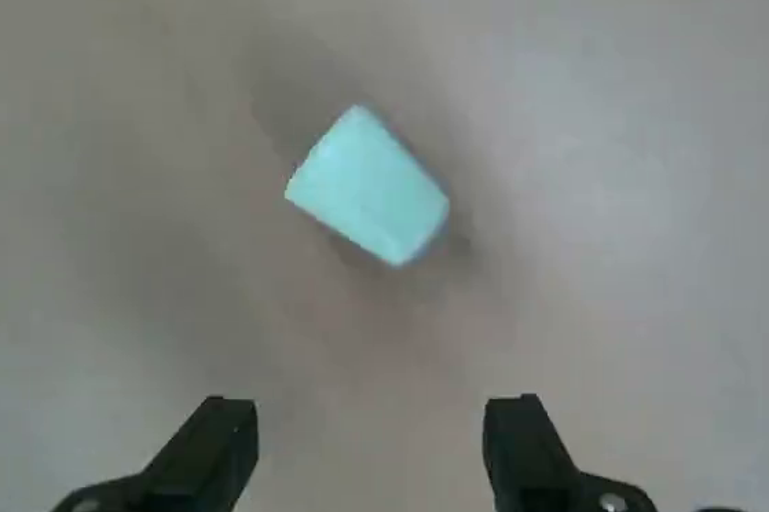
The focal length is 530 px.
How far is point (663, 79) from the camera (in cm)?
33.0
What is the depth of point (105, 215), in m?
0.41
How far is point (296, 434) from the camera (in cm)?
41.3
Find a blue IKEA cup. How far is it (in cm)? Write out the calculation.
Location: (359, 182)
Edge pixels: (315, 144), (431, 237)
Apparent size = √((431 − 315)² + (237 − 144)²) = 149 px
Actual size ≈ 8.6 cm
Depth = focal length × actual size ÷ apparent size = 530 × 8.6 ÷ 149 = 30.6 cm
